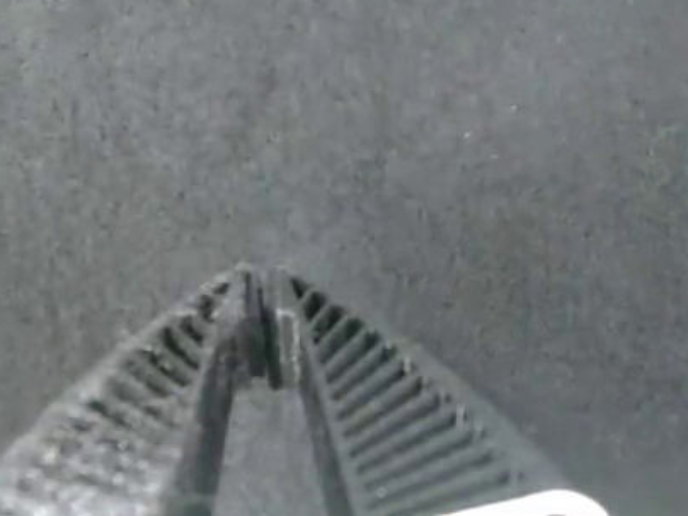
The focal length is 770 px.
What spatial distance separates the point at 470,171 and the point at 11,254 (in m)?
0.099

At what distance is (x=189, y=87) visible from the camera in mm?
166

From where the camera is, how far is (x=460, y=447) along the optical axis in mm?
92

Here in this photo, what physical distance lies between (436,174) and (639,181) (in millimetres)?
43

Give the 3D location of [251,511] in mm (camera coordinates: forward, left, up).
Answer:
(160, 19, -50)

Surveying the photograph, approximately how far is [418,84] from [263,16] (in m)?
0.038

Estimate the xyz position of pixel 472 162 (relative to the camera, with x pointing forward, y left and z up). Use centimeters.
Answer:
(16.5, -2.8, 2.0)

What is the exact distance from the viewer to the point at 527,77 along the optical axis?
0.546 ft

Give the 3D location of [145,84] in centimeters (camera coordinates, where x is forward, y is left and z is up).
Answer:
(16.6, 4.4, 3.8)

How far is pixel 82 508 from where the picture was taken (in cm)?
8.3

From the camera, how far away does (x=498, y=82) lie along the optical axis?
16.6 centimetres

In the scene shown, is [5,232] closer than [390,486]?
No

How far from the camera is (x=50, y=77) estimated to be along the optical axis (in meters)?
0.166

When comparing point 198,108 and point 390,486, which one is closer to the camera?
point 390,486

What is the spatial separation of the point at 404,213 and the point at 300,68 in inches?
1.54

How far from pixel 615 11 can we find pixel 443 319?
7.7cm

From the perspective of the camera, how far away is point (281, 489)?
0.525 ft

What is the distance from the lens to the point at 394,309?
0.163 m

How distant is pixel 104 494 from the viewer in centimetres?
8.5
